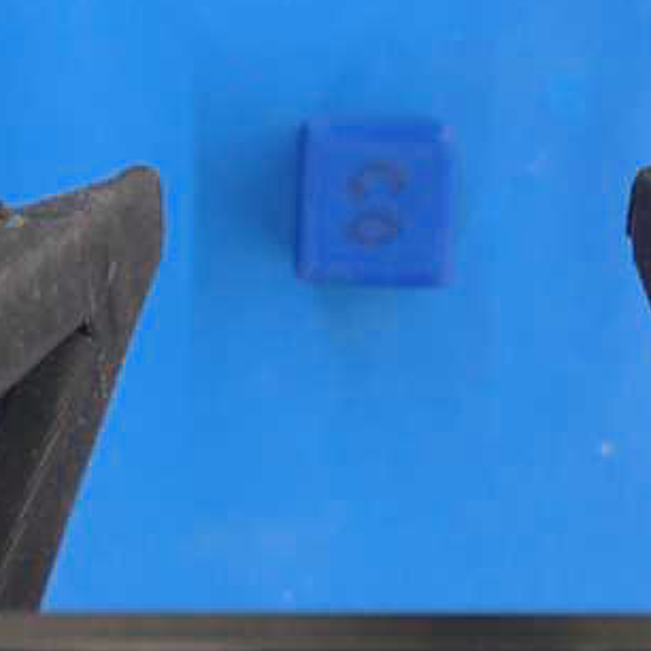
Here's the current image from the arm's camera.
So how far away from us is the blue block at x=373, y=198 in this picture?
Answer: About 0.317 m from the camera.
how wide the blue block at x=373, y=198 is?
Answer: 0.036 m wide.
